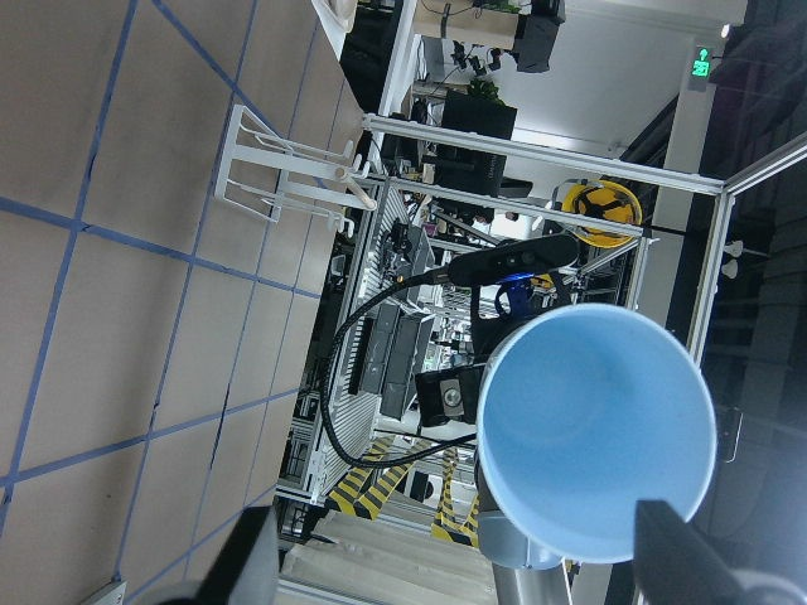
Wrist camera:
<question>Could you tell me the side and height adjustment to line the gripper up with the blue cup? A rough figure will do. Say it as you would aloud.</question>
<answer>six centimetres right, zero centimetres up</answer>
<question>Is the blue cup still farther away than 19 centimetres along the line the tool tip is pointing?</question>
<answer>no</answer>
